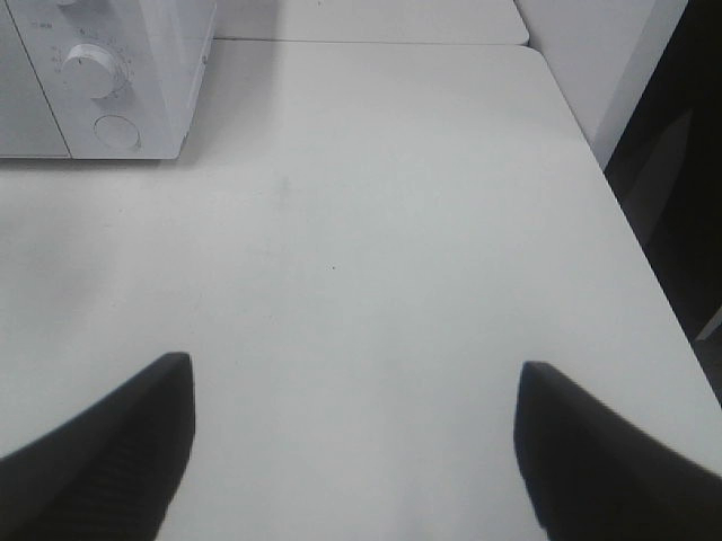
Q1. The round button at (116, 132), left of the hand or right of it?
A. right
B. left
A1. B.

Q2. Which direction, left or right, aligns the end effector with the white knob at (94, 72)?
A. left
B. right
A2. A.

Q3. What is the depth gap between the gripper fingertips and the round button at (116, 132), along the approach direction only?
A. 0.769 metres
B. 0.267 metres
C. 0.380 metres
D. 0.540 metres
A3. C.

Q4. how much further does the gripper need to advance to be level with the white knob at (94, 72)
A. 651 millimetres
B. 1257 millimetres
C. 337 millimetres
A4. C.

